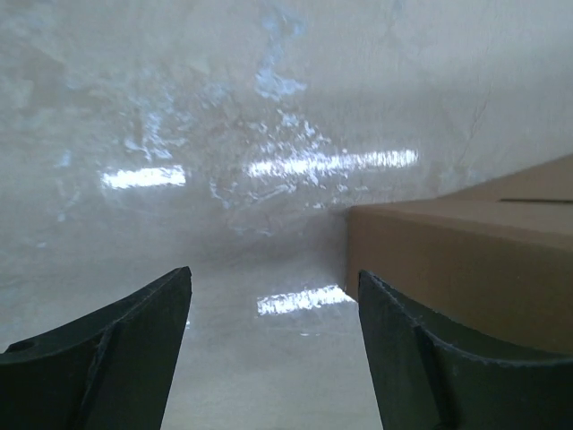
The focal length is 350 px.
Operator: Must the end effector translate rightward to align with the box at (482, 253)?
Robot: Yes.
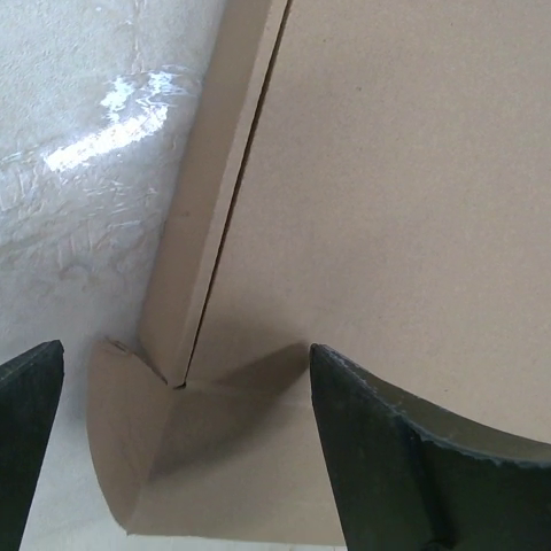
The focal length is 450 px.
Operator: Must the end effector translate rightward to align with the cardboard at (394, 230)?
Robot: Yes.
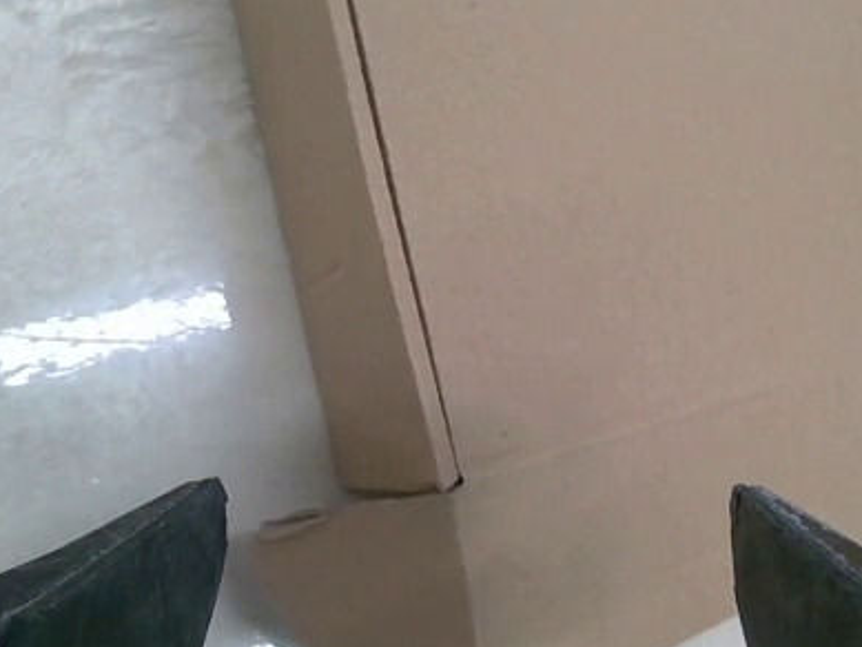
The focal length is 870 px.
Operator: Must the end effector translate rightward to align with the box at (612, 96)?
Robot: Yes.
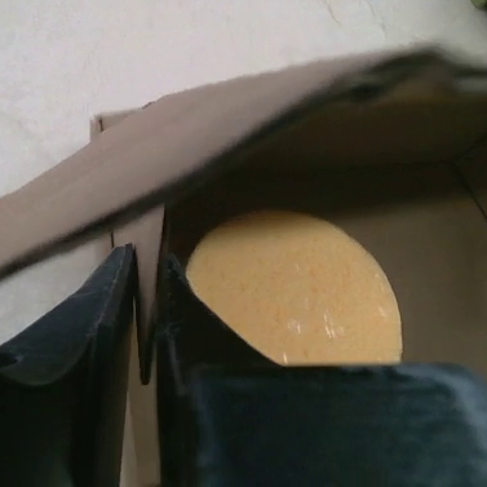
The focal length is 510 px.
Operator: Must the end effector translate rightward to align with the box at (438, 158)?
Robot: Yes.
